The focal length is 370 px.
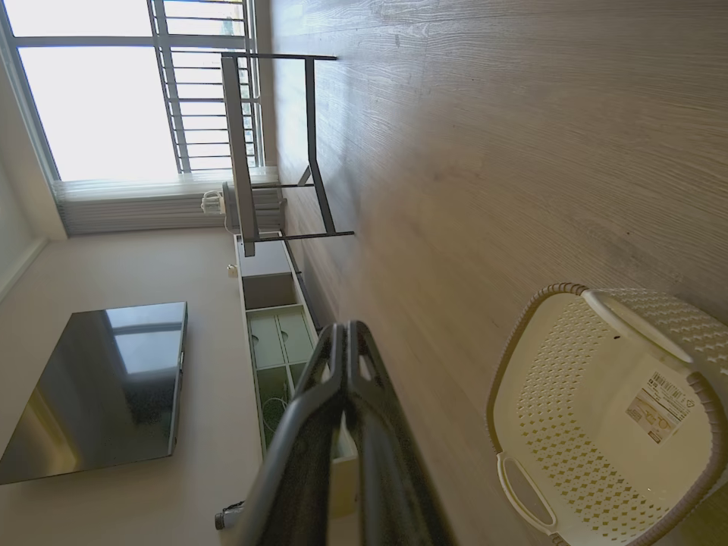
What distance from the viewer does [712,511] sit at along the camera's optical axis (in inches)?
15.99

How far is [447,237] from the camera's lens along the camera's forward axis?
0.900 m

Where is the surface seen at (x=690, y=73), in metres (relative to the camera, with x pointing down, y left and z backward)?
(-0.208, -0.341, -0.396)

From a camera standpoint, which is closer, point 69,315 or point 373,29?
point 373,29

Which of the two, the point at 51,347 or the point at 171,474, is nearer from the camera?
the point at 171,474

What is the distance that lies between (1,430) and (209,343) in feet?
3.502

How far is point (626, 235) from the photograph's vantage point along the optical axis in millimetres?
486

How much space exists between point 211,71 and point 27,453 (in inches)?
123.95

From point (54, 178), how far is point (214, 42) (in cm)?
190.8

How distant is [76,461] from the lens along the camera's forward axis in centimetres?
149.8

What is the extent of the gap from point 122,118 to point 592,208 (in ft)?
12.776

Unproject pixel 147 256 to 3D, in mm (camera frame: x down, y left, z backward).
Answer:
(-138, 1835, -3079)

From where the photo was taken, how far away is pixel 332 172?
1850 mm

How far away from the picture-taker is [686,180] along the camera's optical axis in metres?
0.412

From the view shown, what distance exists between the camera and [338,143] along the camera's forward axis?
5.563 feet

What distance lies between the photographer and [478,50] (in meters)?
0.723

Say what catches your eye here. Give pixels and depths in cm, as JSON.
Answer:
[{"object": "dark-framed table", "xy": [237, 144], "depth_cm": 133.6}, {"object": "wall screen", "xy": [100, 387], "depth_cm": 182.5}, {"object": "low cabinet", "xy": [274, 333], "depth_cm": 186.1}]

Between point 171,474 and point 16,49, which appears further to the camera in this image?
point 16,49
